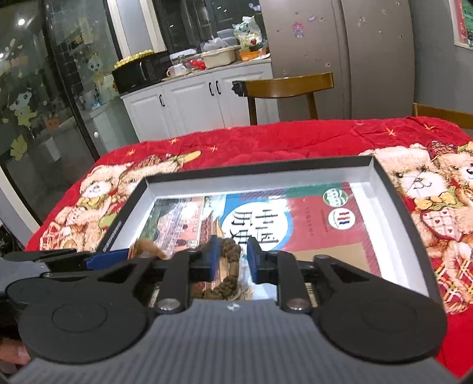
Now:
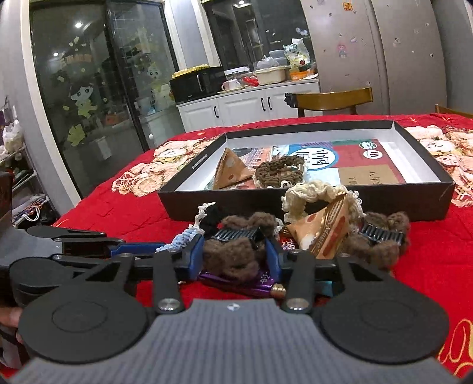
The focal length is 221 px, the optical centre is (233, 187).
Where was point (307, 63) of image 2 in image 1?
[258, 42]
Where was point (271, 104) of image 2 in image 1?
[220, 88]
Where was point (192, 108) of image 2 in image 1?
[136, 98]
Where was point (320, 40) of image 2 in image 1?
[273, 18]
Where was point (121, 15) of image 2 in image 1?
[60, 7]
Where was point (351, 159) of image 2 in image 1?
[311, 229]
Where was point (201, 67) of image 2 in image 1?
[144, 53]
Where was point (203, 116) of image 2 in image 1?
[149, 106]
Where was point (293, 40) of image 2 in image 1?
[244, 18]
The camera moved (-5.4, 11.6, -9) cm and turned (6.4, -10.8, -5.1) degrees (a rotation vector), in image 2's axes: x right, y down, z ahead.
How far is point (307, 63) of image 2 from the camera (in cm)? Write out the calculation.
Match in image 1: (258, 42)
Lens distortion: too large to triangulate
Depth ≈ 157.2 cm
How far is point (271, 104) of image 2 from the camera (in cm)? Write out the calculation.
Match in image 1: (220, 88)
Lens distortion: too large to triangulate
Depth ≈ 170.4 cm
